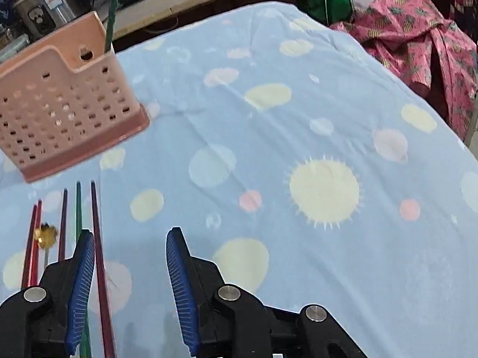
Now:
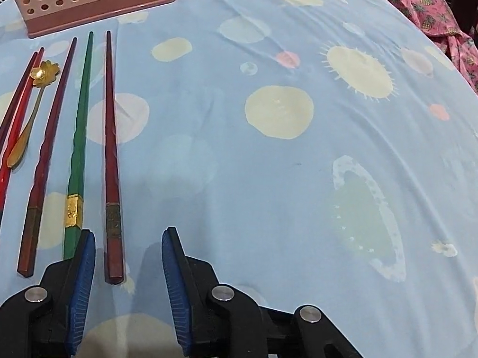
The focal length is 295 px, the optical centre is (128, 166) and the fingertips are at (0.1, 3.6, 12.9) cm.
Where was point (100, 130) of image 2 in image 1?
[95, 299]
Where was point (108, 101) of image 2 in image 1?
[99, 271]
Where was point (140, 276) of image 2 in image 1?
out of view
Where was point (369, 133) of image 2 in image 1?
[323, 274]
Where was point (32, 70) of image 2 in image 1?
[35, 229]
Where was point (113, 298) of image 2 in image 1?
out of view
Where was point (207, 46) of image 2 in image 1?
[177, 197]
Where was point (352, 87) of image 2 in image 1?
[311, 220]
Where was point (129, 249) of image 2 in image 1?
out of view
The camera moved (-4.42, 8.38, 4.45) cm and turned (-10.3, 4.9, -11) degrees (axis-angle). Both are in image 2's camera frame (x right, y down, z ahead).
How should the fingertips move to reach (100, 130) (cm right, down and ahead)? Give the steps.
Match in image 1: (95, 299)
Lens distortion: too large to triangulate
Estimated depth ≈ 18.9 cm
Right of the camera = (x - centre x) × depth / focal length = (100 - 128) × 18.9 / 295 = -1.8 cm
Down from the camera = (y - centre y) × depth / focal length = (130 - 166) × 18.9 / 295 = -2.3 cm
Offset = (right, down, depth) - fingertips = (-1.8, -2.3, 18.9) - (0.1, 3.6, 12.9) = (-1.9, -5.9, 6.0) cm
Between the fingers? no
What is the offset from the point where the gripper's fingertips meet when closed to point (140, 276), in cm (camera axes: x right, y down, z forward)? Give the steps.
Match in image 1: out of view, so can't triangulate
Estimated depth ≈ 12.5 cm
Right of the camera ≈ 0.5 cm
Down from the camera ≈ 5.0 cm
Offset = (right, down, depth) - fingertips = (0.5, 5.0, 12.5) - (0.1, 3.6, 12.9) = (0.4, 1.4, -0.4) cm
Between the fingers? maybe
